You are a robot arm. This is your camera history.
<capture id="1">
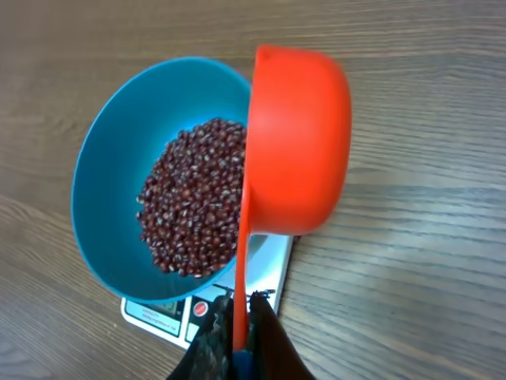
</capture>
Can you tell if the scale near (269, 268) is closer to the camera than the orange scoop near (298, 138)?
No.
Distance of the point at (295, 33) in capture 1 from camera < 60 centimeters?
Yes.
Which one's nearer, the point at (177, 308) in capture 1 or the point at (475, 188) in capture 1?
The point at (475, 188) in capture 1.
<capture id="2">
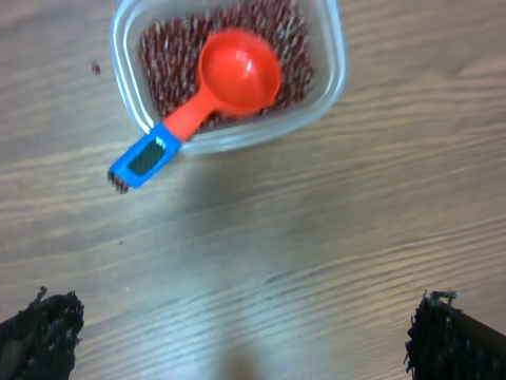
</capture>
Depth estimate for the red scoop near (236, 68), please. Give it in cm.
Approximately 26.0 centimeters.
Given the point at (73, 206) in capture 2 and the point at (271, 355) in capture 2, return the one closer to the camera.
The point at (73, 206) in capture 2.
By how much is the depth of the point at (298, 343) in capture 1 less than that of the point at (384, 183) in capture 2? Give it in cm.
7.9 centimeters.
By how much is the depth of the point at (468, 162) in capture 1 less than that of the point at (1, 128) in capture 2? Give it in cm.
4.8 centimeters.
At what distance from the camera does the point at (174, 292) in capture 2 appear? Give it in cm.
Approximately 34.2 centimeters.
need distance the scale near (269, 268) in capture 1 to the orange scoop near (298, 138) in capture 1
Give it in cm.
Approximately 18.5 centimeters.
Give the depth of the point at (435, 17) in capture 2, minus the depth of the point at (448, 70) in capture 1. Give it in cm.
5.8 centimeters.
